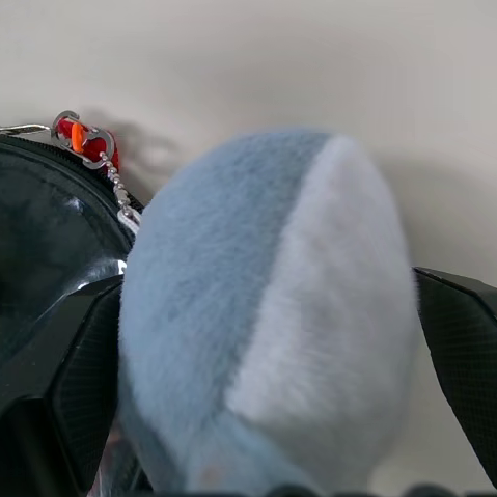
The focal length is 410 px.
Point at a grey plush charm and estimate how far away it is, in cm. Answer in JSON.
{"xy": [270, 324], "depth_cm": 6.2}
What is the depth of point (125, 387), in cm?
7.2
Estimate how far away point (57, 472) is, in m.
0.063
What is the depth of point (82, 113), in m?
0.158
